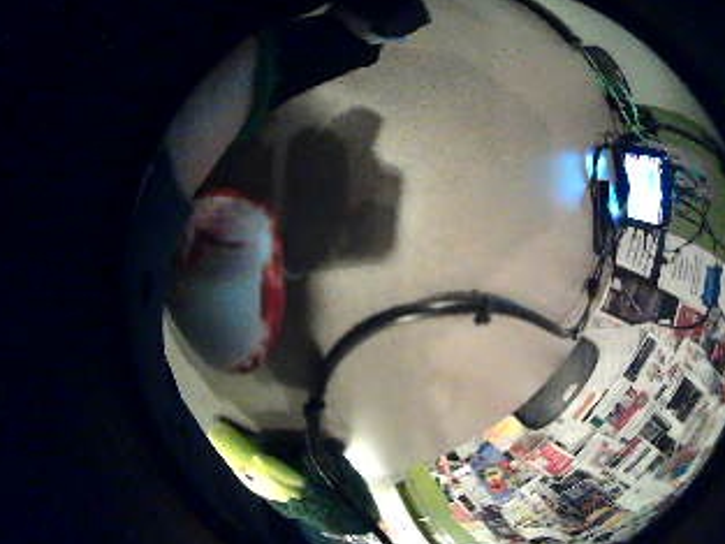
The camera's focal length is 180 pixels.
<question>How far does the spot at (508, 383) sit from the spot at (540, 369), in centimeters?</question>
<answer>7.5 centimeters</answer>
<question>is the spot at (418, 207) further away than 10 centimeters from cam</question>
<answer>no</answer>
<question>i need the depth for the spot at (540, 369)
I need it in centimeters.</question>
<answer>12.6 centimeters</answer>
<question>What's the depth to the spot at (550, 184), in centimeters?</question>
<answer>6.2 centimeters</answer>
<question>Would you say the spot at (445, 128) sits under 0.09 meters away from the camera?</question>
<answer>yes</answer>
